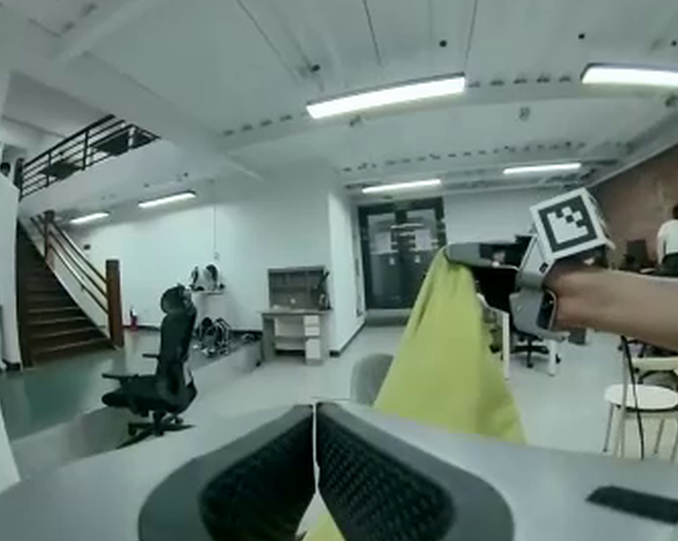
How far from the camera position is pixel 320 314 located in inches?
155.04

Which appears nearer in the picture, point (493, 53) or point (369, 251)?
point (493, 53)

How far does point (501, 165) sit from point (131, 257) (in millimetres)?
6405

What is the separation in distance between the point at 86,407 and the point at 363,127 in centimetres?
379.7

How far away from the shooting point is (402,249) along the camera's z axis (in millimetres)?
5734

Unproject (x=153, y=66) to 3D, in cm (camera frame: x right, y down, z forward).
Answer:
(-138.5, -156.4, 179.8)

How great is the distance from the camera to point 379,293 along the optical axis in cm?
577.3

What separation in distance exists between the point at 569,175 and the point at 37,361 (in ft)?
27.79

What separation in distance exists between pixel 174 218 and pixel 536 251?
210.48 inches

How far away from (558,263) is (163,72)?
8.969 feet

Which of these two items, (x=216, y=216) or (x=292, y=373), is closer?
(x=292, y=373)

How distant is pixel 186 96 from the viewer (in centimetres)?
228.8

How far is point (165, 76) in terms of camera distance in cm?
194.9

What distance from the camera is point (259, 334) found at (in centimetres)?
433.6

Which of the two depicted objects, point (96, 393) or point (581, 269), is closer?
point (581, 269)

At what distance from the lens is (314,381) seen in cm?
324.0

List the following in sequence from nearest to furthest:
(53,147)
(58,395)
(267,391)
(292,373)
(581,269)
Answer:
(581,269), (58,395), (267,391), (292,373), (53,147)

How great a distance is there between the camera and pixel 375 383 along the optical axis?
1.41 metres

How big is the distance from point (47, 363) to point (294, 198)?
12.509 feet

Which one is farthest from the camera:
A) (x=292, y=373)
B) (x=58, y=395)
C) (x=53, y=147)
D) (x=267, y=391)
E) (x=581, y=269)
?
(x=53, y=147)

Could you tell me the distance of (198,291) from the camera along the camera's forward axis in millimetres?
4303

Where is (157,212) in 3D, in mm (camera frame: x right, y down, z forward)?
(-3129, -1001, 4701)

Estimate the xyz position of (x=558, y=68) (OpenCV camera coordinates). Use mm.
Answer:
(2021, -1788, 2137)
